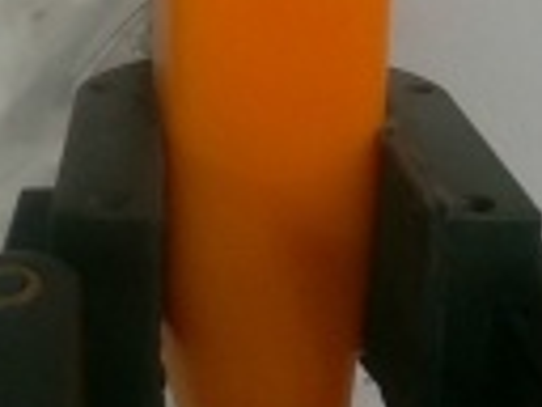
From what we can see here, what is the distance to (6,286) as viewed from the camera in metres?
0.07

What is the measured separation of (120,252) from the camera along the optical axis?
0.250ft

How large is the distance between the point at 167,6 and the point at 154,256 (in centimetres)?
2.6

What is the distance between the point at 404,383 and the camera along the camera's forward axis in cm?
8.6

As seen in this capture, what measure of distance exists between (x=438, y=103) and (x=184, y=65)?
1.11 inches

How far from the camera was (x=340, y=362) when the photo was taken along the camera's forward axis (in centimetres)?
9.8

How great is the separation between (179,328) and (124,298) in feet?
0.07

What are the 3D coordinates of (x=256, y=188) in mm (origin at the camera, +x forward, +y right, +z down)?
(90, -2, -2)

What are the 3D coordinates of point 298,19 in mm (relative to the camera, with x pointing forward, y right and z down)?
(86, 2, -17)

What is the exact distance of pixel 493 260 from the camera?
0.08 meters

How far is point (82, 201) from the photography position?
0.252ft

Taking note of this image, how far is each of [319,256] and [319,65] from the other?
19 mm

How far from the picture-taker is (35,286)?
0.07 meters

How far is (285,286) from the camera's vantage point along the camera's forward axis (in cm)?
9.4

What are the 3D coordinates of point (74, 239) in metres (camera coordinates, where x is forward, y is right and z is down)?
(0.076, -0.016, 0.003)

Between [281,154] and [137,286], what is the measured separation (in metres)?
0.02

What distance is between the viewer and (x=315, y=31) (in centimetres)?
8.7
